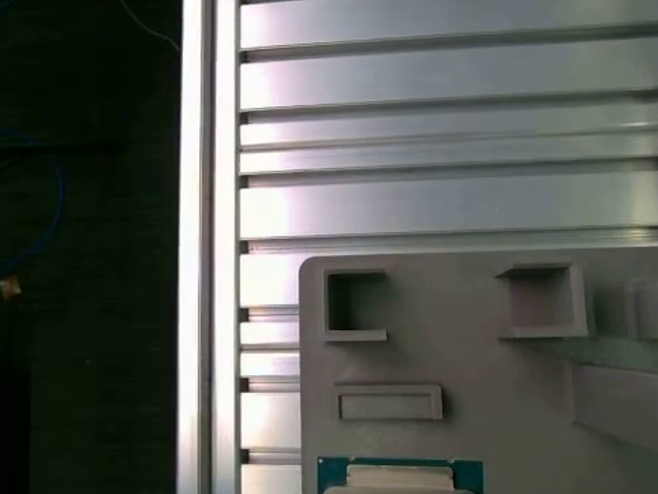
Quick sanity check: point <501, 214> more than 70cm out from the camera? No.
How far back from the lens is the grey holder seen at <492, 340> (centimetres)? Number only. 29.2
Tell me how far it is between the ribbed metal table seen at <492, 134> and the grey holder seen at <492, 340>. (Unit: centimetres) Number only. 11.9
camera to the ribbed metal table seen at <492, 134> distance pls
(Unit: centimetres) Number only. 31.7
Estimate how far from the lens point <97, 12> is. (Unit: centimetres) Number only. 128.7
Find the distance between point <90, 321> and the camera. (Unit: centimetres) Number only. 117.9
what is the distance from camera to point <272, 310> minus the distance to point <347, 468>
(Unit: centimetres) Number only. 18.2
